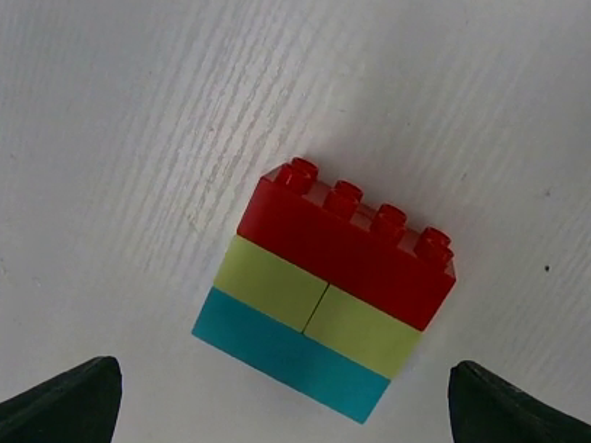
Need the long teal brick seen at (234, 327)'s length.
0.063 m
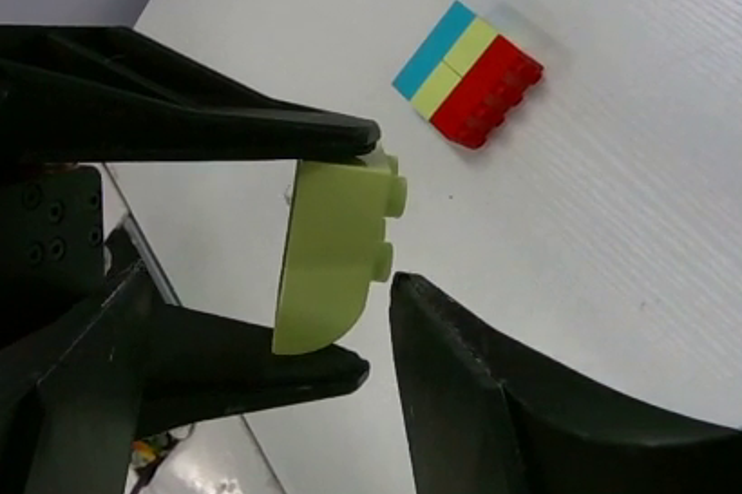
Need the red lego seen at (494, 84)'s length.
0.060 m
